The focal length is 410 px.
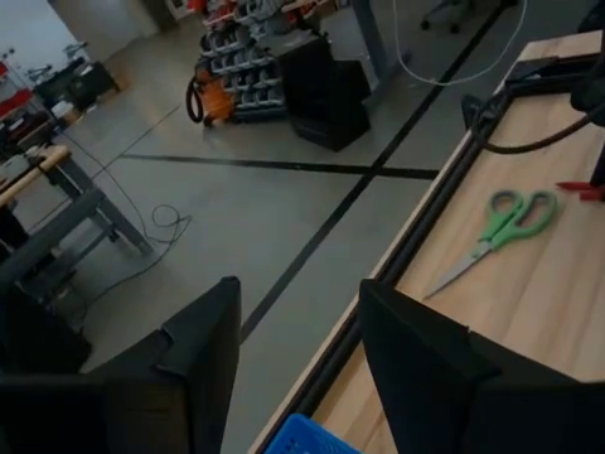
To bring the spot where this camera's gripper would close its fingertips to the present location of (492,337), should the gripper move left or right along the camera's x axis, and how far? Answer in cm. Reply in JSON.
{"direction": "right", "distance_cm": 18.3}

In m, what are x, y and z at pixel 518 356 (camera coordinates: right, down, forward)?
(0.035, 0.021, 0.068)

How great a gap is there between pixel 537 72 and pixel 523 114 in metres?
0.093

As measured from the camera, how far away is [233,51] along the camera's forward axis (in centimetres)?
298.1

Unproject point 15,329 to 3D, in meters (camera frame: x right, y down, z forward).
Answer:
(-1.305, 0.468, 1.743)

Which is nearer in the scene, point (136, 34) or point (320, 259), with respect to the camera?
point (320, 259)

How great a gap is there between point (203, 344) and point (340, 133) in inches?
99.25

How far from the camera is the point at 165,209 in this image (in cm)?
299.0

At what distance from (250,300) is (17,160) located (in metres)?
1.574

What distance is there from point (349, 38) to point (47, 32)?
351.2 cm

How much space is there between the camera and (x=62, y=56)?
4586 millimetres

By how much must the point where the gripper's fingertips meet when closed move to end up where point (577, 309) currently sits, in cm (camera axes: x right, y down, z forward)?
(25.5, 5.7, 28.8)

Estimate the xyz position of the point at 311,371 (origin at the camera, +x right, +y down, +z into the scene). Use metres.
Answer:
(0.010, 0.157, 0.445)

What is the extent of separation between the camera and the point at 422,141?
7.362 ft

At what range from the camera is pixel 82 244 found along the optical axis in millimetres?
2626

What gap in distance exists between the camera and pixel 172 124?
4420mm

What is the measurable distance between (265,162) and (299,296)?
134.9 centimetres

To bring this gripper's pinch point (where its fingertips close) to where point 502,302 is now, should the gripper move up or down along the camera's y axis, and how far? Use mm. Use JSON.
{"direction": "down", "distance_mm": 57}

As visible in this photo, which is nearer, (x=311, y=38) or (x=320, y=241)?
(x=320, y=241)

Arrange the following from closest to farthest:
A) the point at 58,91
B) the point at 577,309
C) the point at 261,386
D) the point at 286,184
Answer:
the point at 577,309 < the point at 261,386 < the point at 286,184 < the point at 58,91

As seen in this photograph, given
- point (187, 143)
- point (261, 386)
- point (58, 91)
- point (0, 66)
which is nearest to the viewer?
point (261, 386)

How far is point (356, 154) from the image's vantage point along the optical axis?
95.68 inches

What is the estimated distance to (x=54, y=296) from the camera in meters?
2.580

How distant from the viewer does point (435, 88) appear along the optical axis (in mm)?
2602

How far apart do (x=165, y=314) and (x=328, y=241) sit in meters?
0.927

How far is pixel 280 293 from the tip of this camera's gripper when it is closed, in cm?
176.6

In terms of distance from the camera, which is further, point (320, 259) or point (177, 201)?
point (177, 201)
